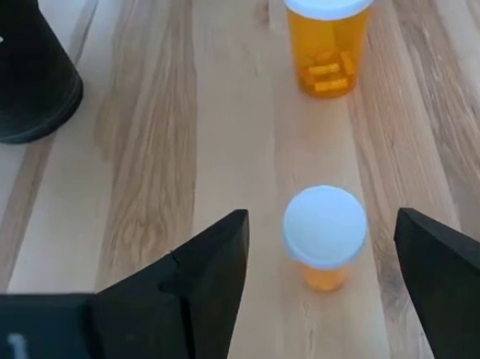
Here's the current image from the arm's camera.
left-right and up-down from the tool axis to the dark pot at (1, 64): 15.0 centimetres left, 4.2 centimetres up
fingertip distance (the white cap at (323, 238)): 0.4 centimetres
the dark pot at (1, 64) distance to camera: 16.8 centimetres
